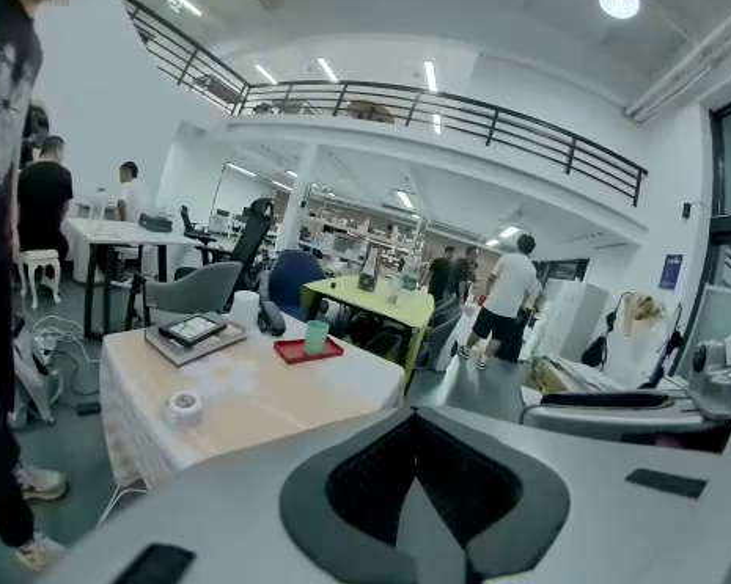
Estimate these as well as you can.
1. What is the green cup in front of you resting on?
The green cup is on a small red tray.
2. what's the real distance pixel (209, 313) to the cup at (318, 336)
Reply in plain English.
Pixel (209, 313) and the cup at (318, 336) are 0.35 metres apart.
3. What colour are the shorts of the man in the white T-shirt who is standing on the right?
His shorts are black.
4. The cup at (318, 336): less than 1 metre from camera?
Yes
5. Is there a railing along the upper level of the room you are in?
Yes, a dark railing runs along the upper level.
